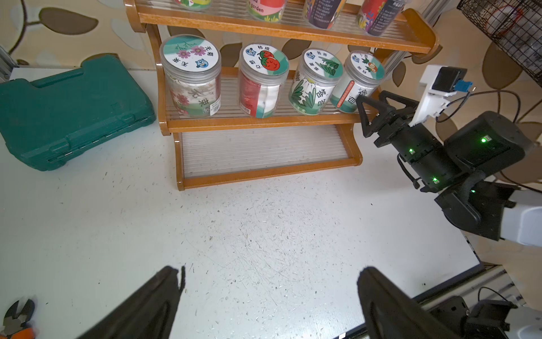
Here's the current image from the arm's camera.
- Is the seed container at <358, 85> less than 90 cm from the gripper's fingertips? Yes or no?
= yes
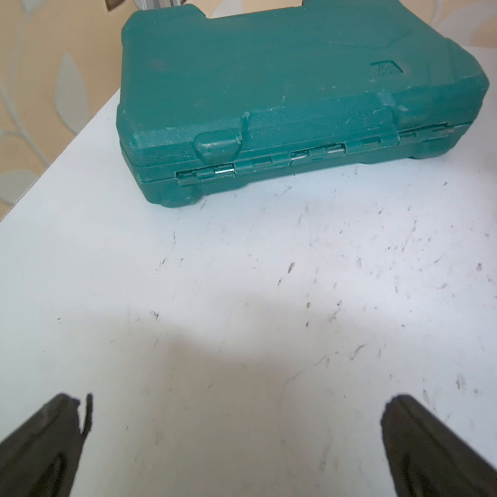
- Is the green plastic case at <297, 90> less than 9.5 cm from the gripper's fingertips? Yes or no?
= no
